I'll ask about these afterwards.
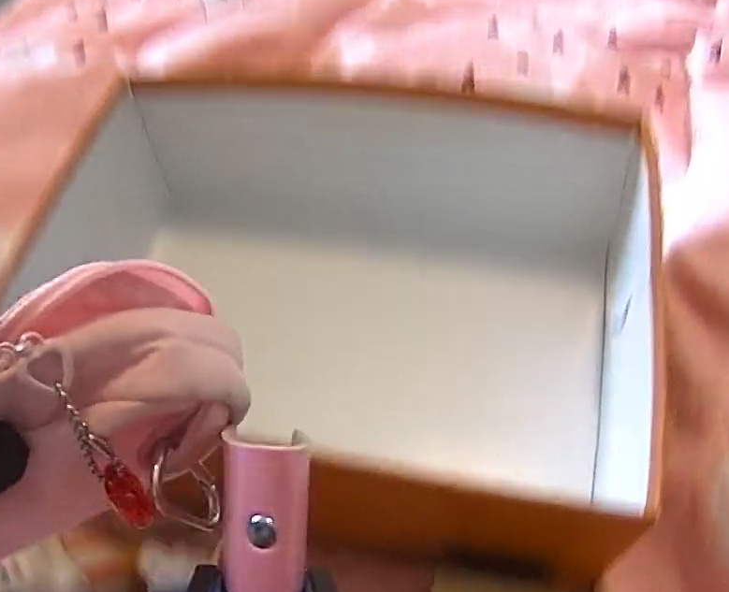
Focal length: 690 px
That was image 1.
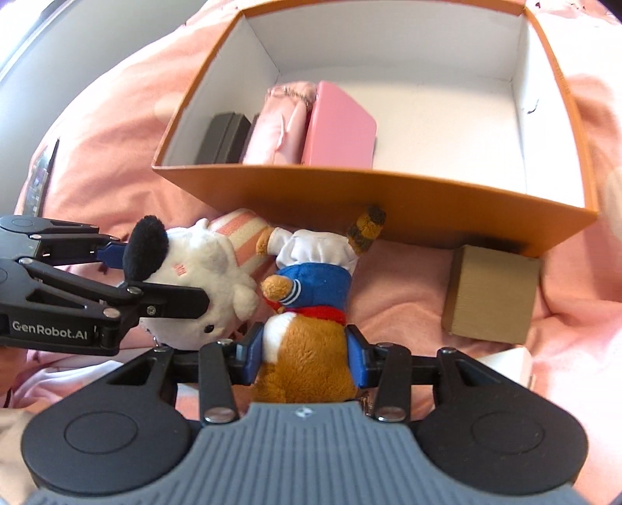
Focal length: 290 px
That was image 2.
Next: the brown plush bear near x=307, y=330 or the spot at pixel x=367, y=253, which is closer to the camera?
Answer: brown plush bear near x=307, y=330
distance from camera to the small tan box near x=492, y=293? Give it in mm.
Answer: 156
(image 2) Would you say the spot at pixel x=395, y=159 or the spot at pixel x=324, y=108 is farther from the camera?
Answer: spot at pixel x=395, y=159
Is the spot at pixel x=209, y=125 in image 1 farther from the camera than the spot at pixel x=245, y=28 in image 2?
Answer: yes
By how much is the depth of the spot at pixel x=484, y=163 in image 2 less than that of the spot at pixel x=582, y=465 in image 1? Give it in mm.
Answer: 132
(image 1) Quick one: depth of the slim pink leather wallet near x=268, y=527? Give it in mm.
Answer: 125
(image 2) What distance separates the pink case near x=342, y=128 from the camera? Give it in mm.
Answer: 213
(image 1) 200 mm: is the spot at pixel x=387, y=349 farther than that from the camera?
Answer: yes
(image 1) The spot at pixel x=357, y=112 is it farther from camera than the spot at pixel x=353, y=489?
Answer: yes
